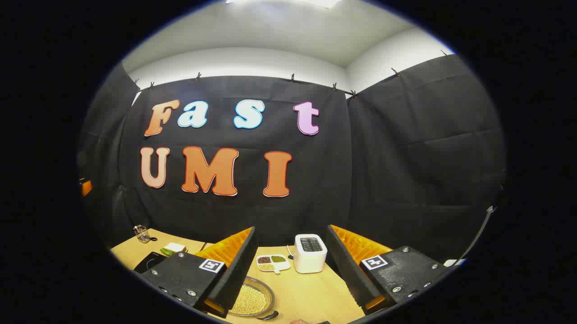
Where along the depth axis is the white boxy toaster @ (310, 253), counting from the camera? 450 millimeters.
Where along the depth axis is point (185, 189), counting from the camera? 702 millimeters.
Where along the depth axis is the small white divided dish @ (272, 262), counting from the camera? 518 millimeters.
